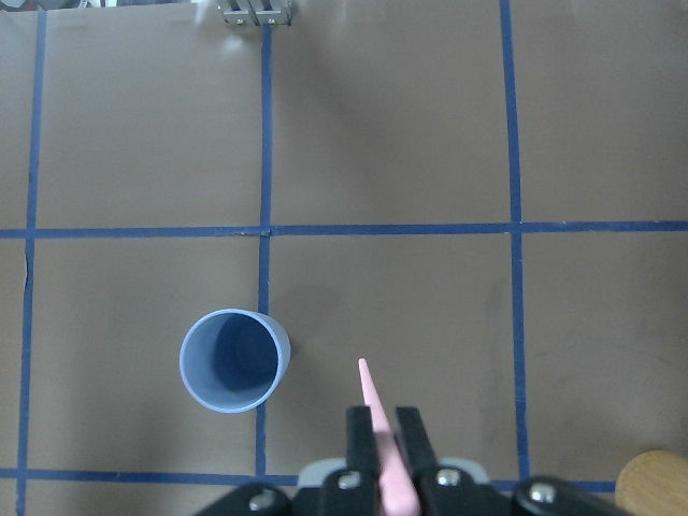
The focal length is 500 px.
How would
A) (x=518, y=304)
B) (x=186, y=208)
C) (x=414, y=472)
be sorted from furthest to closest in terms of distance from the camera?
(x=186, y=208), (x=518, y=304), (x=414, y=472)

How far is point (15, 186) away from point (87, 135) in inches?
3.62

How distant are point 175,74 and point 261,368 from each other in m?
0.311

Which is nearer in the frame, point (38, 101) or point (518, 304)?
point (518, 304)

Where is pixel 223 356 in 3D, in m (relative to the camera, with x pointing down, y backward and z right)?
(0.090, -0.459, -0.113)

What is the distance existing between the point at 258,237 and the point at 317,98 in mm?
151

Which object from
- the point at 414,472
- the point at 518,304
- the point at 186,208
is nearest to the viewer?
the point at 414,472

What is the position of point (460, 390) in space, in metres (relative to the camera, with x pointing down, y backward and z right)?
(0.124, -0.467, 0.107)

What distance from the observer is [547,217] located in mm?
475

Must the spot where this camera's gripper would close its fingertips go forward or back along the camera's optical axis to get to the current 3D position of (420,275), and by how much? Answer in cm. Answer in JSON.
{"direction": "forward", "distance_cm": 31.8}

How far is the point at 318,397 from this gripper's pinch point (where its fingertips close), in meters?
0.327

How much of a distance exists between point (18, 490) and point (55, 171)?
12.66 inches

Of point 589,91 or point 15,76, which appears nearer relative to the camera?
point 589,91

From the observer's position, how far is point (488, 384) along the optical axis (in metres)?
0.466

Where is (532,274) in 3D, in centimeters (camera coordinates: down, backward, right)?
(1.6, -47.1, 17.6)

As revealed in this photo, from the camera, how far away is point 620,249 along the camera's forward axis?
0.468 metres

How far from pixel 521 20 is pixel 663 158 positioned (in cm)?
19.0

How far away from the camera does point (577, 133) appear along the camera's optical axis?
0.480 meters

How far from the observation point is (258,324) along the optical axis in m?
0.484

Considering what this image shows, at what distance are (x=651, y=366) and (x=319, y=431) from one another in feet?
1.027

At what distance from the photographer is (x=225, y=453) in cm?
47.9

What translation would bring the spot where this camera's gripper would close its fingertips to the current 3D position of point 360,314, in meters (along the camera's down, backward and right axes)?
(-0.004, -0.320, 0.002)

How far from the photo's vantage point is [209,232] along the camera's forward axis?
19.57 inches

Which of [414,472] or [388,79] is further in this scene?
[388,79]

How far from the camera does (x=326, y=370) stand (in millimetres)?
478

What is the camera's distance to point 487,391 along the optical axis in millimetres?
466

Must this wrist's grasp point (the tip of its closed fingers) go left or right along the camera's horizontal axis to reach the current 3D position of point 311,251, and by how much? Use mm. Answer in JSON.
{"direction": "left", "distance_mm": 46}
